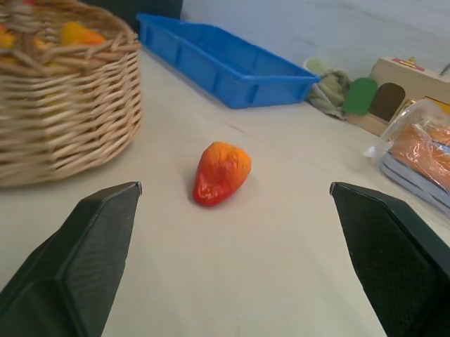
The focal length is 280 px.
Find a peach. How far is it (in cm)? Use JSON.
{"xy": [221, 173], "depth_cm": 25.4}
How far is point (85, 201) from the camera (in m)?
0.073
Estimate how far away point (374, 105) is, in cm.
58.6
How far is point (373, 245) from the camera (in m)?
0.075
